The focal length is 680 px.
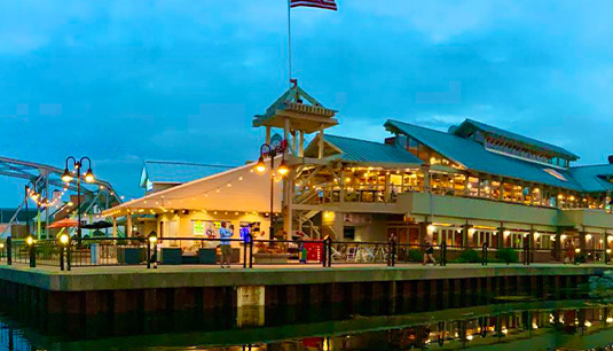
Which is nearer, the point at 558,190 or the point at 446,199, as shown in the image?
the point at 446,199

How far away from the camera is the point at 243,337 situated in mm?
18568

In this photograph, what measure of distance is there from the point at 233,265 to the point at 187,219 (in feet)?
31.1

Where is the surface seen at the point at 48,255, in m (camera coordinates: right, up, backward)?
(-10.52, -3.25, -27.81)

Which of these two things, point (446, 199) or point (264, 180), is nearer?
point (264, 180)

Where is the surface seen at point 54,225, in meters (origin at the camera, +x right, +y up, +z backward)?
(-17.07, -3.38, -46.19)

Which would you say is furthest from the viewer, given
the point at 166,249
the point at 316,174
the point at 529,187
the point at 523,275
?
the point at 529,187

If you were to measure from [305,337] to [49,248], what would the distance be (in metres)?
13.7

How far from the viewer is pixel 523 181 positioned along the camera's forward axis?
5389 centimetres

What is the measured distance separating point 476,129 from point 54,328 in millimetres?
44410

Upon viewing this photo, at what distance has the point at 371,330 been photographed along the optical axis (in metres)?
20.1

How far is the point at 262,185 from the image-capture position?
1414 inches

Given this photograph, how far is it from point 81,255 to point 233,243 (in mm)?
8343

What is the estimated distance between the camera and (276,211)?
36197 mm

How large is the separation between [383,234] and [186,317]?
25893 mm

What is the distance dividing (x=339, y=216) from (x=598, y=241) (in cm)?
3107

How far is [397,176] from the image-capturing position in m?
45.5

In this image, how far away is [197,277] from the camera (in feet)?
70.1

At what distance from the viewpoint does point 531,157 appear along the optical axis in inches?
2464

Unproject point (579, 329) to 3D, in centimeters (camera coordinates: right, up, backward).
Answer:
(873, -494, -2179)

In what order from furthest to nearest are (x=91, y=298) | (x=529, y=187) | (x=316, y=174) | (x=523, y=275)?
(x=529, y=187) → (x=316, y=174) → (x=523, y=275) → (x=91, y=298)

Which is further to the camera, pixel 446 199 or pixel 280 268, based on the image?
pixel 446 199

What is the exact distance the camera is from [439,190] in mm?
45764
